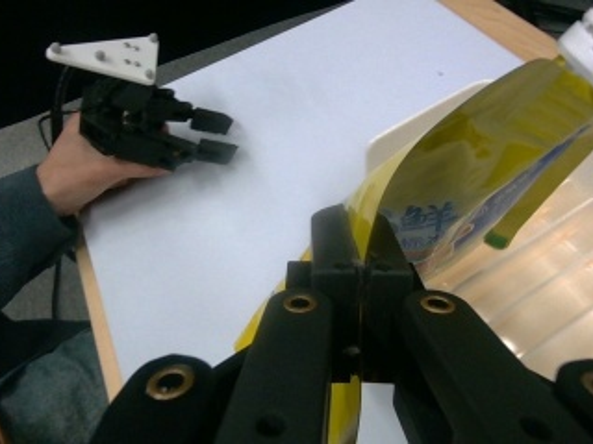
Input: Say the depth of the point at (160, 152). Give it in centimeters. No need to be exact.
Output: 36 cm
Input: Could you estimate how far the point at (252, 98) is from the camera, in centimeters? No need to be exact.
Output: 47 cm
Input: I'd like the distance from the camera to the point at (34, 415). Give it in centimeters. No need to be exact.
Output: 39 cm
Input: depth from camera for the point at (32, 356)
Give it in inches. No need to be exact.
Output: 18 in
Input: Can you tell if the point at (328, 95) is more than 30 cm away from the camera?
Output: yep
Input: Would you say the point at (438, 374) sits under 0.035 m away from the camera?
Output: nope
